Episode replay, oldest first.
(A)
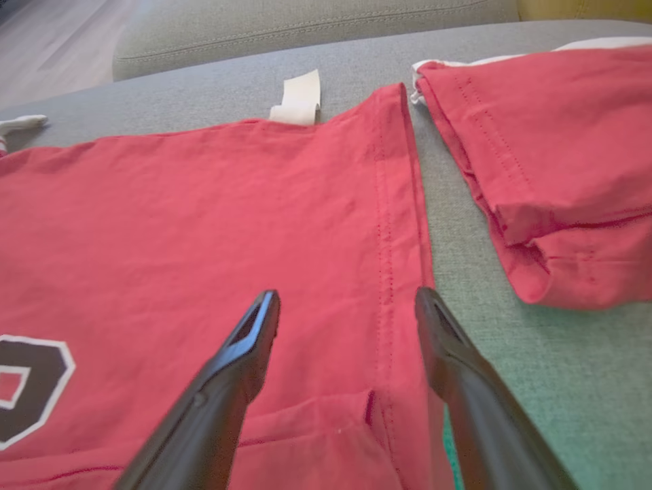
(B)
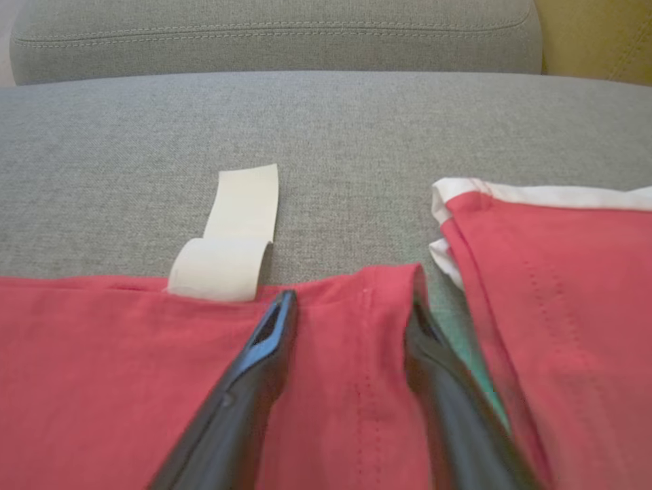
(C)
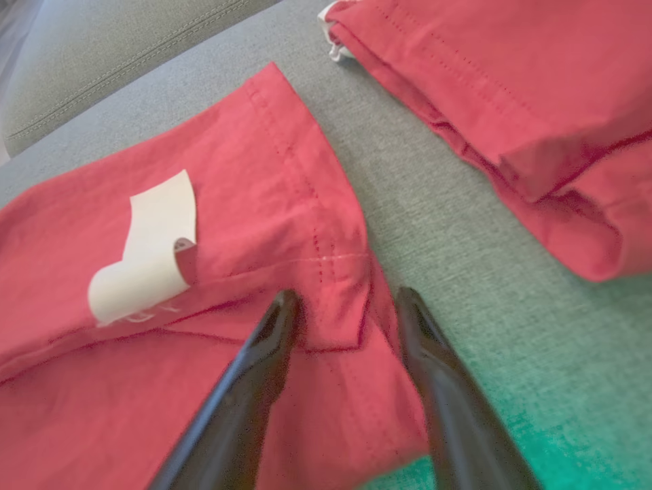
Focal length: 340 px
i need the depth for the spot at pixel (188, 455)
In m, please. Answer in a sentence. Relative to the camera, the spot at pixel (188, 455) sits at a depth of 0.060 m.
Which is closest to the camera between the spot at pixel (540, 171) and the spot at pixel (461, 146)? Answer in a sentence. When the spot at pixel (540, 171) and the spot at pixel (461, 146) are compared by distance to the camera, the closer is the spot at pixel (540, 171).
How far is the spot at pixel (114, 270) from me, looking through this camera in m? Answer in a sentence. From the lens, the spot at pixel (114, 270) is about 0.100 m away.
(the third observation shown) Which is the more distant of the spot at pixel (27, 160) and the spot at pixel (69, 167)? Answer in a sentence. Of the spot at pixel (27, 160) and the spot at pixel (69, 167), the camera is farther from the spot at pixel (27, 160).
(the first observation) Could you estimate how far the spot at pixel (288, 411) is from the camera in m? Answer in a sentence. Relative to the camera, the spot at pixel (288, 411) sits at a depth of 0.110 m.
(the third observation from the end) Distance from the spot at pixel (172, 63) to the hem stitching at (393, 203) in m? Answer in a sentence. The actual distance between the hem stitching at (393, 203) and the spot at pixel (172, 63) is close to 0.426 m.
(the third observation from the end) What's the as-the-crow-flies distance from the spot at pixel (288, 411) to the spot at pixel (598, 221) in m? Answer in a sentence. From the spot at pixel (288, 411) to the spot at pixel (598, 221) it is 0.128 m.
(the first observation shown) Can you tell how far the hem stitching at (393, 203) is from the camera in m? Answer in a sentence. The depth of the hem stitching at (393, 203) is 0.154 m.
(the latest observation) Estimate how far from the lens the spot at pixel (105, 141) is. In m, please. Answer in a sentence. Seen from the camera, the spot at pixel (105, 141) lies at a depth of 0.198 m.
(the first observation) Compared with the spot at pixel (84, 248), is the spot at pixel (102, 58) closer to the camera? No
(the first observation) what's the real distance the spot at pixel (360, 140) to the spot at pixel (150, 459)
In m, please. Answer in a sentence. Measured point to point, the spot at pixel (360, 140) and the spot at pixel (150, 459) are 0.163 m apart.
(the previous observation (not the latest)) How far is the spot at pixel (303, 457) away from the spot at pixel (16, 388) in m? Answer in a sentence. distance from the spot at pixel (303, 457) to the spot at pixel (16, 388) is roughly 0.084 m
